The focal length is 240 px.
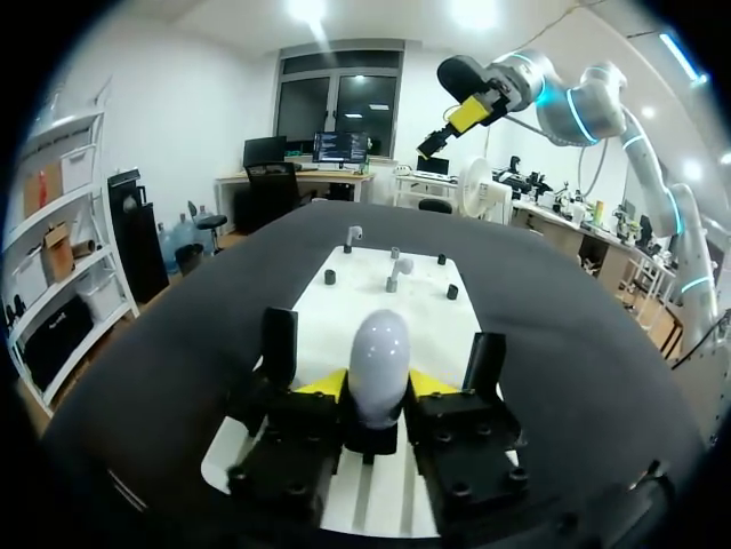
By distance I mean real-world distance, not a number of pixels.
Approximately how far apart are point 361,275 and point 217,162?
2.717 metres

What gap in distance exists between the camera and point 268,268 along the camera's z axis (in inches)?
10.55

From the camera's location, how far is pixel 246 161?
2181 mm

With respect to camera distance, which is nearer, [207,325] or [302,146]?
[207,325]

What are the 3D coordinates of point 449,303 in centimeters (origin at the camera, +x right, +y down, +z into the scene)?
(6.8, 2.2, 21.8)

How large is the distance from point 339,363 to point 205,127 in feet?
9.040

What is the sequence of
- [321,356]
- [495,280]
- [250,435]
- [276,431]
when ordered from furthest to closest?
[495,280] > [321,356] > [250,435] > [276,431]

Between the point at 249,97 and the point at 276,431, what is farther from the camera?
the point at 249,97

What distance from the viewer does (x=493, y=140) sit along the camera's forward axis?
211.3 cm

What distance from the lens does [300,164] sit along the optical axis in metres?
2.201

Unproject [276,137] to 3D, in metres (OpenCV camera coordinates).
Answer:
(-1.079, -1.540, 2.122)

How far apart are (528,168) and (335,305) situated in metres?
2.902

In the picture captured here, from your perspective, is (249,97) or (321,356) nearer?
(321,356)

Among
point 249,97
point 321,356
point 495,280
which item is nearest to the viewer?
point 321,356

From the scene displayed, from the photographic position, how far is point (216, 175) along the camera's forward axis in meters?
2.003

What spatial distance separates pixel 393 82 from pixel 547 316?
9.944 feet

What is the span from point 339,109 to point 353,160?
0.989m

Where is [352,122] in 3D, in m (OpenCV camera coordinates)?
(-0.291, -1.895, 2.457)

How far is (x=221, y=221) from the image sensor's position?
1746 mm

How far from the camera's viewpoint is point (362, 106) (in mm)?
2342

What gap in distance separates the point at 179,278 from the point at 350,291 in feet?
6.807

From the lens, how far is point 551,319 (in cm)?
21.3

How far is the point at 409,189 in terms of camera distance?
7.256ft
